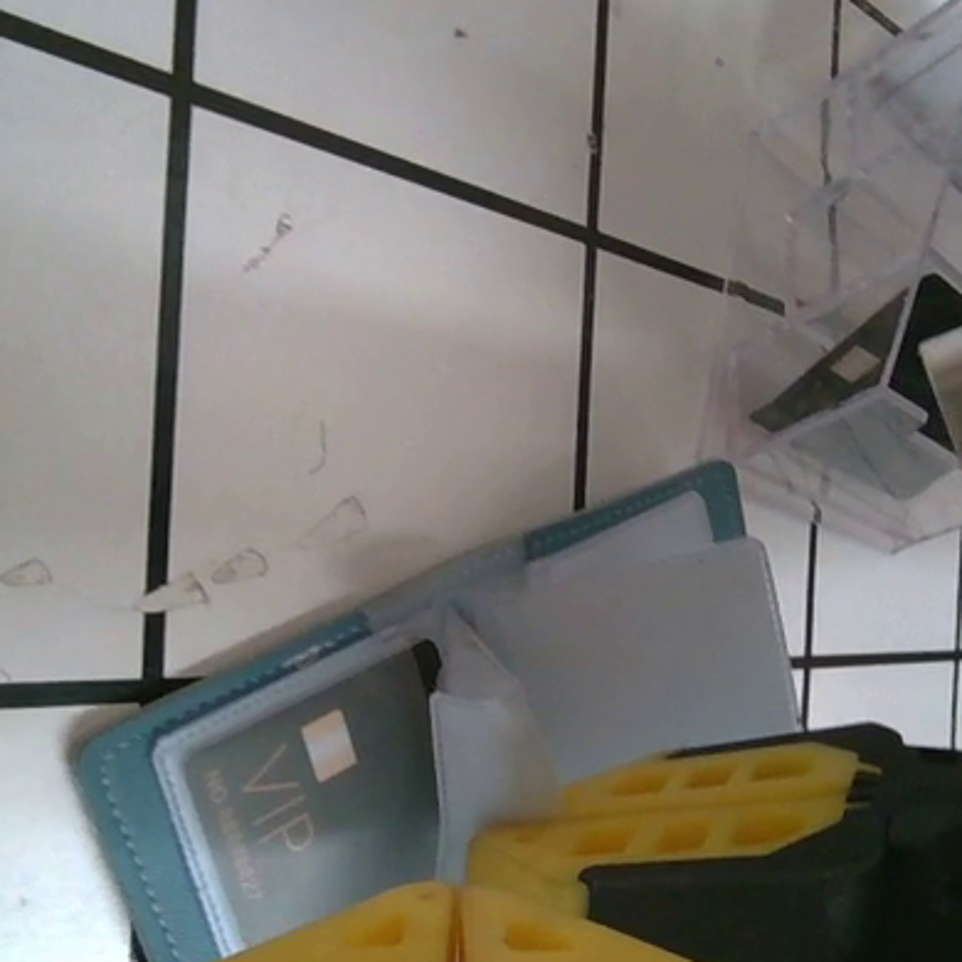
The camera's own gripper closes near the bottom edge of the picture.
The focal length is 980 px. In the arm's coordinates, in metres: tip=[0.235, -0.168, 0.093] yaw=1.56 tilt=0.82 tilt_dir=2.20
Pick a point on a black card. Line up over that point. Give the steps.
Black card: at (314, 802)
Where the gripper would land: (128, 786)
Offset right in the picture ≈ 0.035 m
Offset up in the picture ≈ -0.009 m
Picture right, in the arm's axes = (cos(yaw), sin(yaw)) = (cos(1.56), sin(1.56)) = (0.011, 1.000)
Picture up, in the arm's axes = (-sin(yaw), cos(yaw)) = (-1.000, 0.011)
Move = offset right × picture right + offset up × picture up = 0.035 × (0.011, 1.000) + (-0.009) × (-1.000, 0.011) = (0.009, 0.035) m
Goal = tip + move = (0.235, -0.168) + (0.009, 0.035) = (0.244, -0.133) m
Distance to move = √(0.009² + 0.035²) = 0.036 m
Lined up to begin with (within 0.02 m)? 0.036 ≥ 0.02, so no
